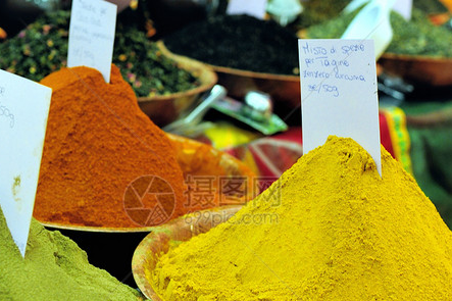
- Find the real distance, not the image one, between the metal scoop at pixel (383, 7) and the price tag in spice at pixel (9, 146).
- ~66.7 centimetres
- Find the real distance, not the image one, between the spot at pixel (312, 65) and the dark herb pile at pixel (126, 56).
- ~43.7 centimetres
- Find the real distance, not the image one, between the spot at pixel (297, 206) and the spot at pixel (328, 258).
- ~6.6 centimetres
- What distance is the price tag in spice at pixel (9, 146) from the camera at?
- ~97.1 centimetres
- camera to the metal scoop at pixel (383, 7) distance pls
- ~148.5 centimetres
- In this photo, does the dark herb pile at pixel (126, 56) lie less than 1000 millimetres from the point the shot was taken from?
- no
